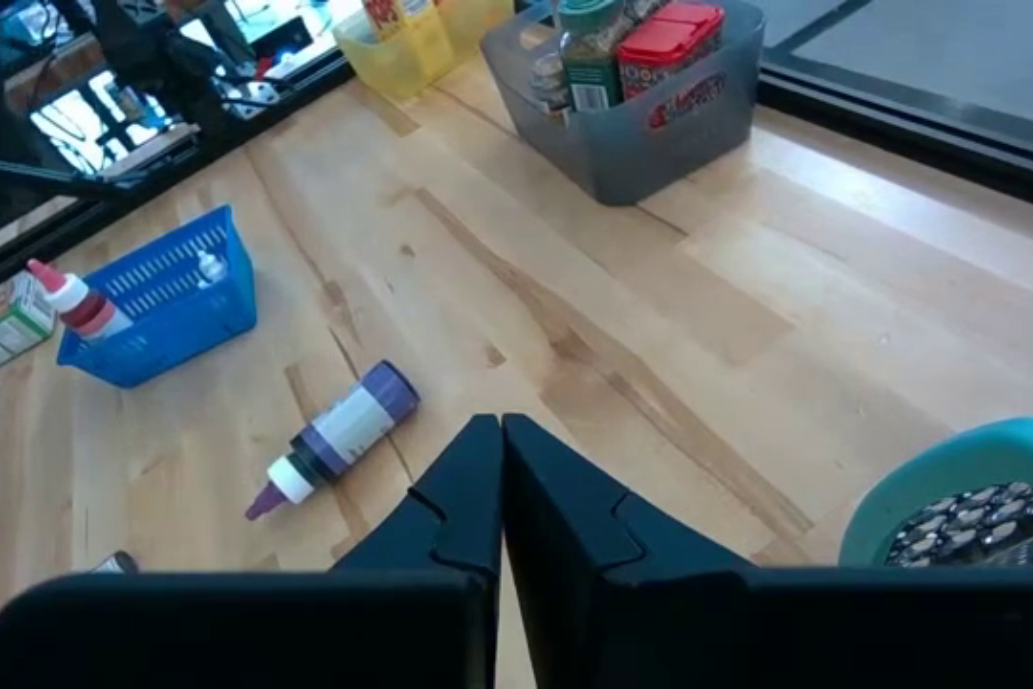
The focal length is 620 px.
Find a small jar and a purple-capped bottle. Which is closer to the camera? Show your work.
Small jar: at (584, 60), depth ≈ 43.3 cm
Purple-capped bottle: at (347, 429), depth ≈ 35.6 cm
Comparison: 35.6 < 43.3
Closer to the camera: purple-capped bottle
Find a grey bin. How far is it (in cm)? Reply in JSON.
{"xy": [622, 155], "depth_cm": 40.3}
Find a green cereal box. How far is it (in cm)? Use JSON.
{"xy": [2, 324], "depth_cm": 58.3}
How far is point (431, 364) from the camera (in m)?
0.41
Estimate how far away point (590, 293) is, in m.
0.40
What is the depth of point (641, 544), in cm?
6.2
